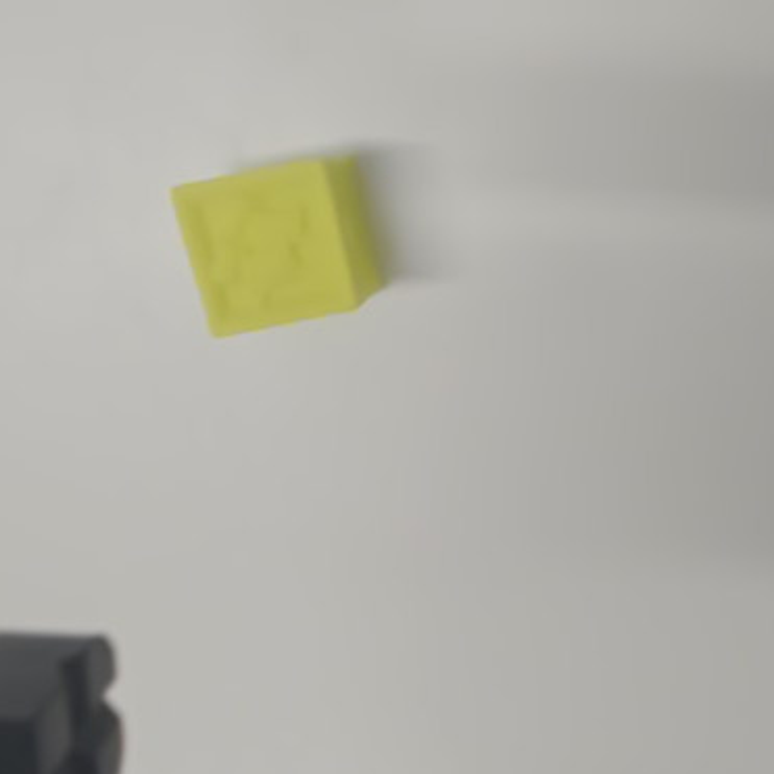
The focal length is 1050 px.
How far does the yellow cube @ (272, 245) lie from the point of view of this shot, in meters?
Roughly 0.373 m.
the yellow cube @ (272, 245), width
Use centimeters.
I'd estimate 7.3 cm.
